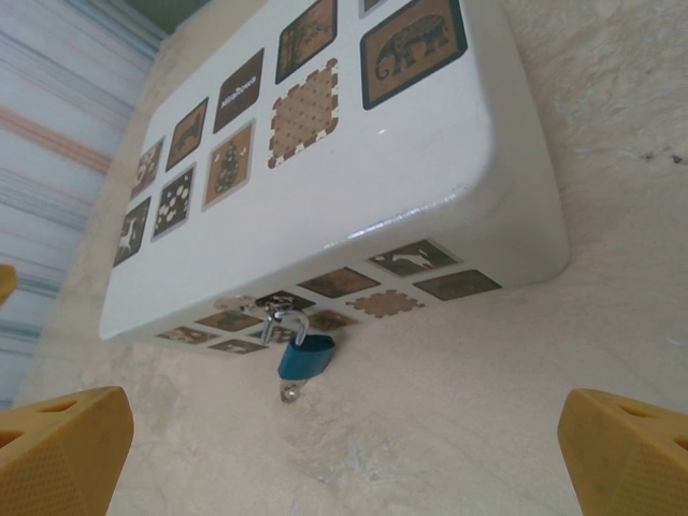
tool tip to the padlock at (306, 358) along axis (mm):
102
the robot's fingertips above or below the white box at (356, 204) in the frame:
below
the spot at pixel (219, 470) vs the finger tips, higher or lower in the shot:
lower
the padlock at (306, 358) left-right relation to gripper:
left
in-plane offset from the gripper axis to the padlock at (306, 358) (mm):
left: 20; down: 73
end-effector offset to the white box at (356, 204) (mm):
right: 3; up: 26; forward: 60
